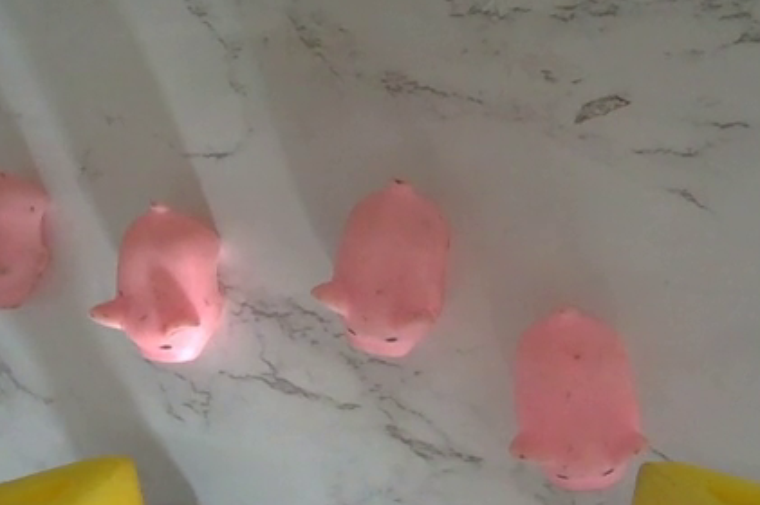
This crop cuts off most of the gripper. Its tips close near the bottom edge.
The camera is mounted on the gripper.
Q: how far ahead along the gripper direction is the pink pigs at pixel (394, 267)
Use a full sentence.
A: Counting only the direction the gripper points, the pink pigs at pixel (394, 267) is ahead of the jaw tips by 9.5 centimeters.
